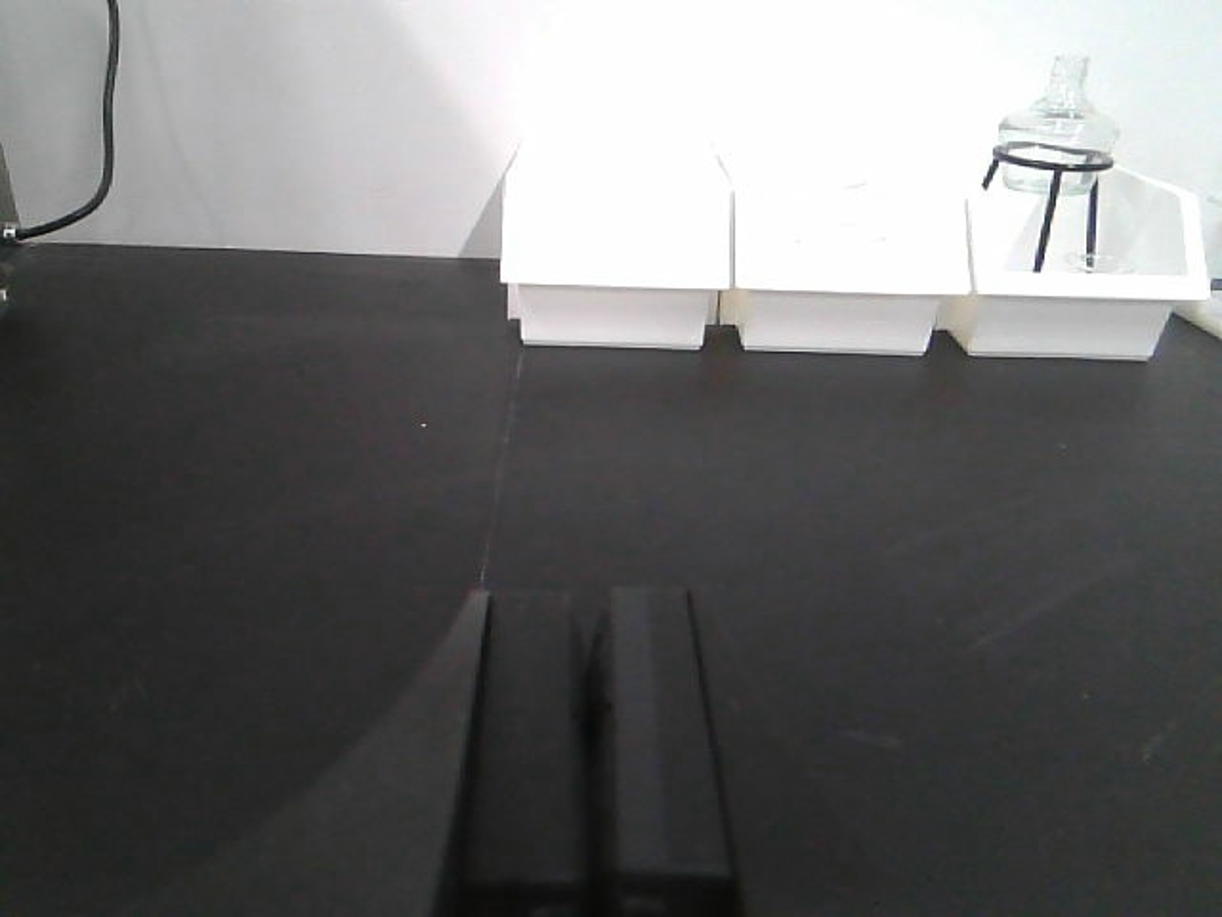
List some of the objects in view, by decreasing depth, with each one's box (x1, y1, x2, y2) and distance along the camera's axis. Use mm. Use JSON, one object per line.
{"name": "white plastic bin", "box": [941, 166, 1209, 361], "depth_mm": 688}
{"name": "clear glass bottle", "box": [999, 55, 1119, 195], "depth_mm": 660}
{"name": "black metal stand", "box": [981, 141, 1113, 273], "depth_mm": 654}

